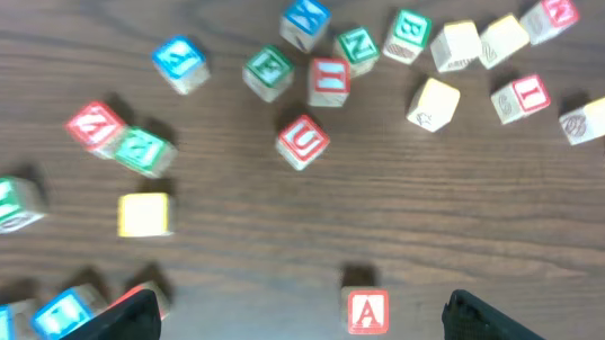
1. how far r the fingers from the plain yellow cube @ (144, 216)
20cm
2. Tell me which way, left or right, the TCP should go for the red-lettered block @ (95, 126).
Left
3. Depth to the red-lettered block @ (95, 126), please.
27cm
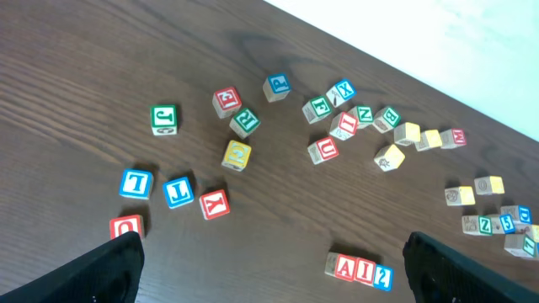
4. how far r the fingers from the red-lettered block @ (214, 202)
25cm
5. Depth to the cube @ (275, 87), please.
40cm
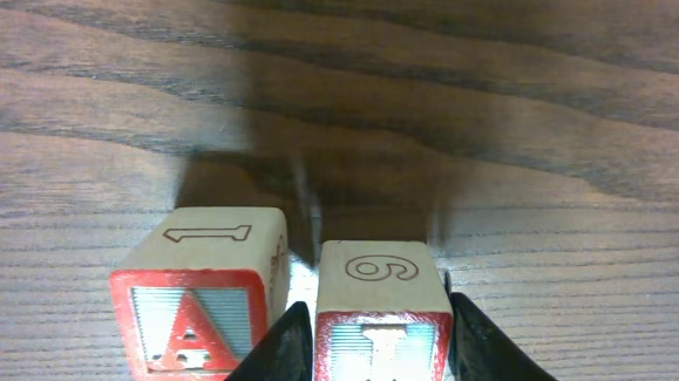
6. how far r the fingers from the block @ (201, 283)
4cm
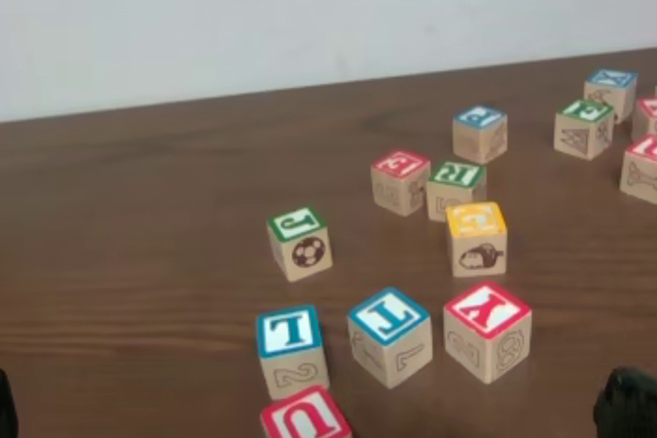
7. how far r the fingers from the block @ (489, 317)
21cm
